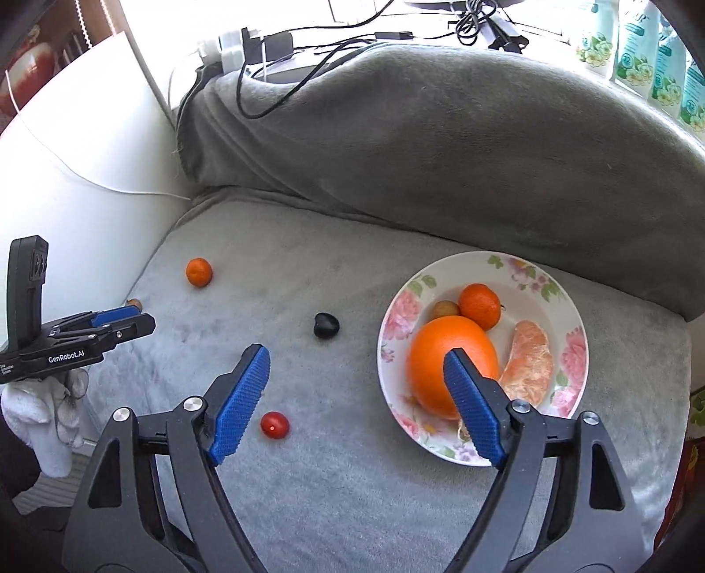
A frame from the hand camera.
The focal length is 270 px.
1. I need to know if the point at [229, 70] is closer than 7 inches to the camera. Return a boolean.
false
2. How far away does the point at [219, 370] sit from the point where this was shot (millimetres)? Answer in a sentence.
Seen from the camera, the point at [219, 370] lies at a depth of 249 millimetres.
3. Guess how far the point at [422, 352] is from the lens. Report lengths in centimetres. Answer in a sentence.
Along the camera's viewing axis, the point at [422, 352] is 16.9 centimetres out.
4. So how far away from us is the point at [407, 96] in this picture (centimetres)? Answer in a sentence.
The range from the camera to the point at [407, 96] is 16.6 centimetres.
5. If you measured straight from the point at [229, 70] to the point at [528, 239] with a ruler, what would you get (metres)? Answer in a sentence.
As the crow flies, the point at [229, 70] to the point at [528, 239] is 0.405 metres.
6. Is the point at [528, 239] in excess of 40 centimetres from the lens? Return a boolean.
false
